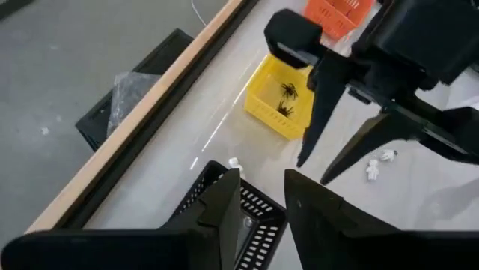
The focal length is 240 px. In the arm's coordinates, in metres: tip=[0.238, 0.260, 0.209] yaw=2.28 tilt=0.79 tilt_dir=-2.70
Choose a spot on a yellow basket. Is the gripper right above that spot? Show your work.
Yellow basket: at (278, 101)
Going straight down, the gripper lands at: (207, 218)
Offset right in the picture ≈ 0.105 m
Offset up in the picture ≈ 0.180 m
Picture right, in the arm's axes = (cos(yaw), sin(yaw)) = (cos(2.28), sin(2.28)) = (-0.651, 0.759)
Picture up, in the arm's axes = (-sin(yaw), cos(yaw)) = (-0.759, -0.651)
Move = offset right · picture right + offset up · picture up = 0.105 · (-0.651, 0.759) + 0.180 · (-0.759, -0.651) = (-0.205, -0.037) m
New position = tip + move = (0.238, 0.260) + (-0.205, -0.037) = (0.033, 0.223) m
Distance to move = √((-0.205)² + (-0.037)²) = 0.208 m
Lined up (within 0.02 m)? 0.208 ≥ 0.02, so no
